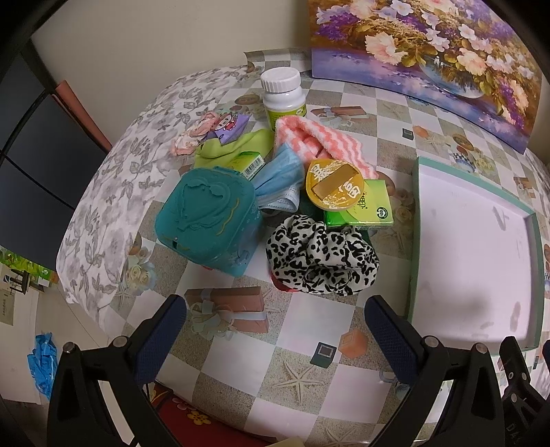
What distance separates the leopard-print fabric scrunchie at (321, 260) from the camera?
(A) 52.6cm
(B) 15.0cm
(C) 28.1cm
B
Need depth of the raised heart lid at (206, 220) from the camera.
(A) 15.8cm
(B) 9.4cm
A
distance camera the surface at (350, 410)
(A) 15.2cm
(B) 24.0cm
A
Is the camera closer to the pink-and-white zigzag cloth at (313, 144) than to the round yellow foil-lidded cup at (335, 189)?
(A) Yes
(B) No
B
am i right that the blue pleated face mask at (277, 186) is further from camera than the green tissue packet at (370, 208)
(A) No
(B) Yes
B
Give me the range from the camera to the surface at (291, 89).
(A) 21.6cm
(B) 9.9cm
A
How far away from the viewer does the white-capped pill bottle at (284, 95) sit?
(A) 11.5cm
(B) 43.1cm
(C) 22.3cm
(D) 6.0cm
C
